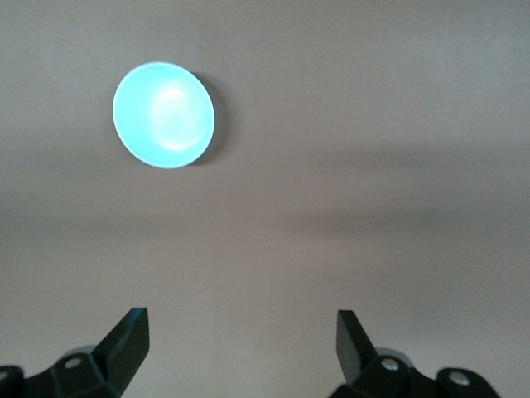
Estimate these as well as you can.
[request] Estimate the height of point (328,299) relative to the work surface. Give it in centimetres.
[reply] About 0.0 cm
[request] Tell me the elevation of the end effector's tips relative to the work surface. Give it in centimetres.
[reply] About 28.9 cm
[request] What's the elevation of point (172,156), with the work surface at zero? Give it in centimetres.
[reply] About 2.0 cm
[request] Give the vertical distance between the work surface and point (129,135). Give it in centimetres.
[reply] About 3.2 cm
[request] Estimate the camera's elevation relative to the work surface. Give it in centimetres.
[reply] About 42.6 cm
